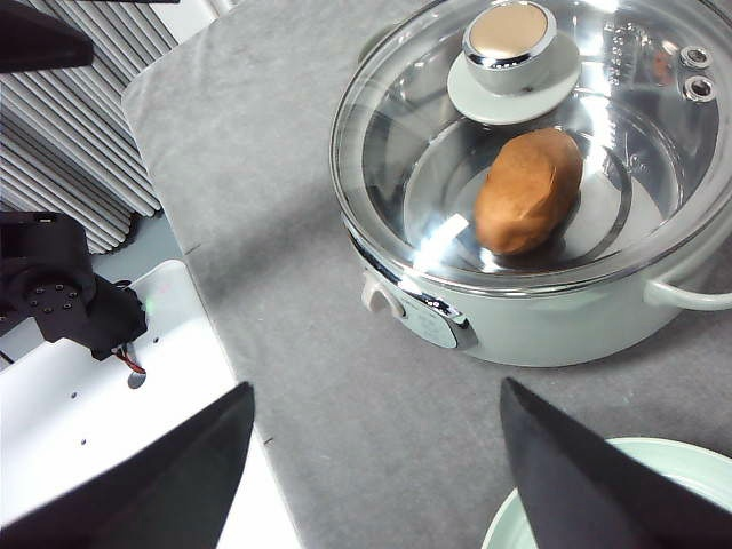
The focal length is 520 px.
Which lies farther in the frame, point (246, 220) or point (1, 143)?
point (1, 143)

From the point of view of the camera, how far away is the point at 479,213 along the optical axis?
33.8 cm

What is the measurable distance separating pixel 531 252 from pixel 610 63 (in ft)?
0.447

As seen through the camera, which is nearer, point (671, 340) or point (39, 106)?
point (671, 340)

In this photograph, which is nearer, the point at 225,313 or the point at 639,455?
the point at 639,455

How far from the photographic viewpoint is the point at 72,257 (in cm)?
40.6

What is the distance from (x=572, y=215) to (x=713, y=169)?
0.380 feet

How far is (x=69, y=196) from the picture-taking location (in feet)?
4.890

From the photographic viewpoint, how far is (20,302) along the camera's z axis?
0.388 meters

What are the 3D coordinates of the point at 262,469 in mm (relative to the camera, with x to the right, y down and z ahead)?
(-88, 152, 400)

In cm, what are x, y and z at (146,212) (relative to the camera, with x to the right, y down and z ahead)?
(-74.9, -19.9, 169.8)

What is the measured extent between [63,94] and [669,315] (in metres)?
1.480

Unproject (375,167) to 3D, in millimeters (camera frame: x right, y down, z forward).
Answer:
(0, -75, 368)

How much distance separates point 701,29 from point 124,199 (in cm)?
166.3

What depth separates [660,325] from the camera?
31.5cm

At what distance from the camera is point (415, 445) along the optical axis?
1.226ft

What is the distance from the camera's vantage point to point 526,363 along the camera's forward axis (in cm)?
33.7

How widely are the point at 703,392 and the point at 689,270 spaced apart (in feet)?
0.405

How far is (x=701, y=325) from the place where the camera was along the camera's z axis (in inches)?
13.82

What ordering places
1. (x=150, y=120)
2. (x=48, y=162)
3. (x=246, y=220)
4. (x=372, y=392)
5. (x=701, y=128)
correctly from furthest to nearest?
(x=48, y=162) > (x=150, y=120) > (x=246, y=220) > (x=372, y=392) > (x=701, y=128)

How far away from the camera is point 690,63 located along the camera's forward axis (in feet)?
0.981

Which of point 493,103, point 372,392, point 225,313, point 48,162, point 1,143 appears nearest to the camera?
point 493,103

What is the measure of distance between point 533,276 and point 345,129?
16.4cm
